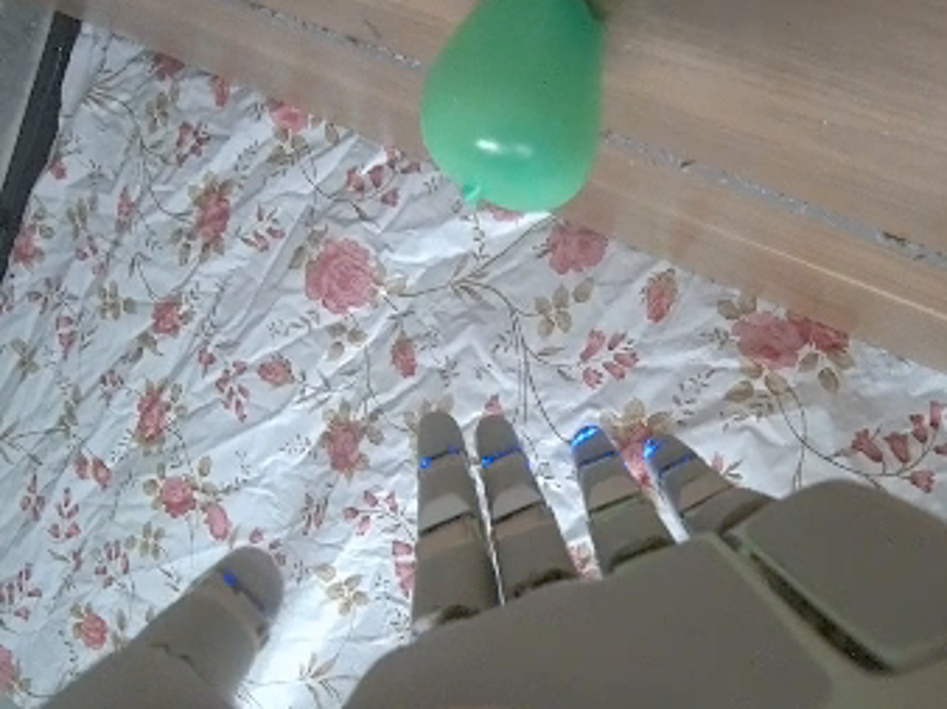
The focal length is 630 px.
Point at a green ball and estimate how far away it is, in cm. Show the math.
Pixel: (511, 102)
Edge pixels: (427, 84), (598, 91)
Size in pixels = √((598 − 427)² + (91 − 84)²) = 171 px
True size ≈ 6.2 cm
Distance = focal length × true size / size in pixels = 630 × 6.2 / 171 = 22.8 cm
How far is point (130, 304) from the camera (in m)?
0.801
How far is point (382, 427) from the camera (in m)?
0.687
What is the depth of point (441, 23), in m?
0.315
